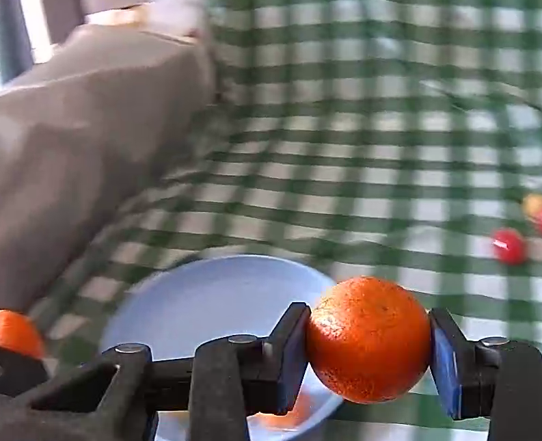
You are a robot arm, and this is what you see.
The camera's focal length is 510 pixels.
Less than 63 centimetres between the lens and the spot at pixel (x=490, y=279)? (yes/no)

yes

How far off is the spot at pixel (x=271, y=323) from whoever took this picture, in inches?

Roughly 16.1 inches from the viewpoint.

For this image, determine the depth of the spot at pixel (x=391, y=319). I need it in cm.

Maybe 12.1 centimetres.

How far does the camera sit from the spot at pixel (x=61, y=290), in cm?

It's about 45.0 centimetres away.

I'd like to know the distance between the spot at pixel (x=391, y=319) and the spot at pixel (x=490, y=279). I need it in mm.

Best guess: 343 millimetres.

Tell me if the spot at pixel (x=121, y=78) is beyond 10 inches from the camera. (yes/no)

yes

